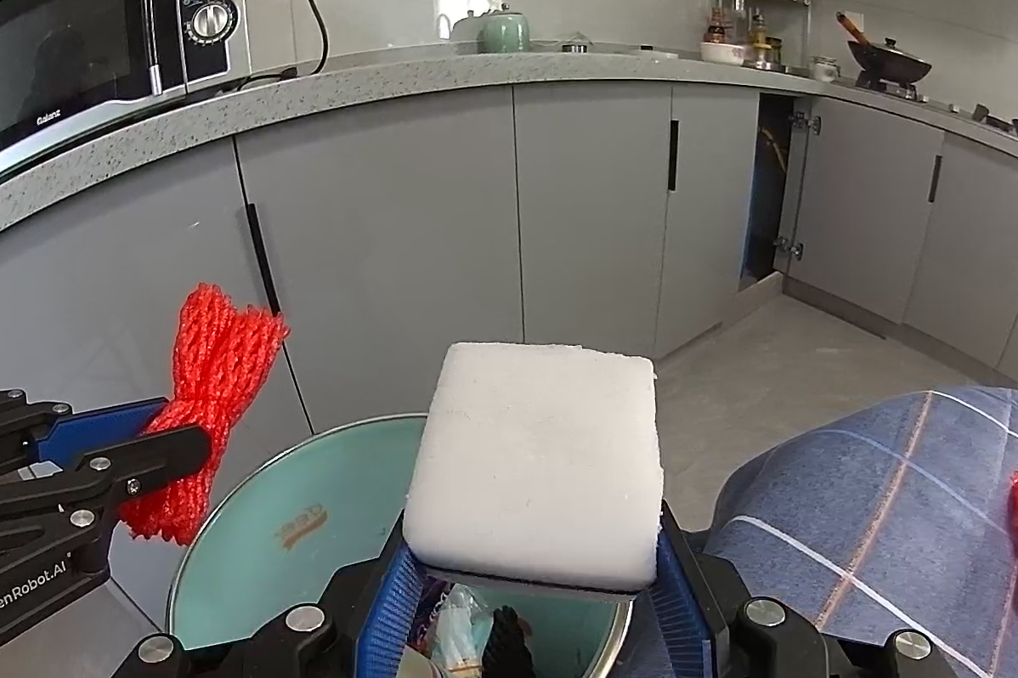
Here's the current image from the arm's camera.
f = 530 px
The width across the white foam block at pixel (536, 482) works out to 5.3 centimeters.
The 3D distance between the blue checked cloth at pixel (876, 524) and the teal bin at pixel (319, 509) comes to 31.1 centimeters.
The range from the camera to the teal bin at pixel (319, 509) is 30.6 centimeters.
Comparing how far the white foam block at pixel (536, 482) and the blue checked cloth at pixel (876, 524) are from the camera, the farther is the blue checked cloth.
